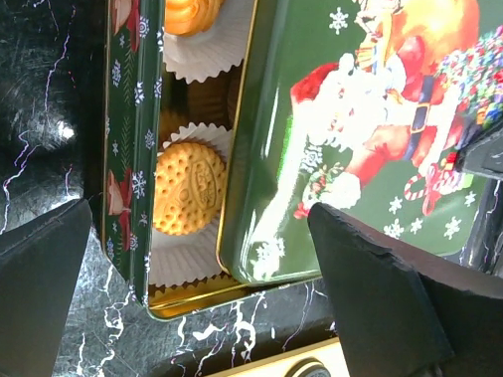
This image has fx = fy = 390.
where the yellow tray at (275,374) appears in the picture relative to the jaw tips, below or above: Below.
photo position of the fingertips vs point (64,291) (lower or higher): Higher.
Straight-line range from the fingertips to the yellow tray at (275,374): 0.20 meters.
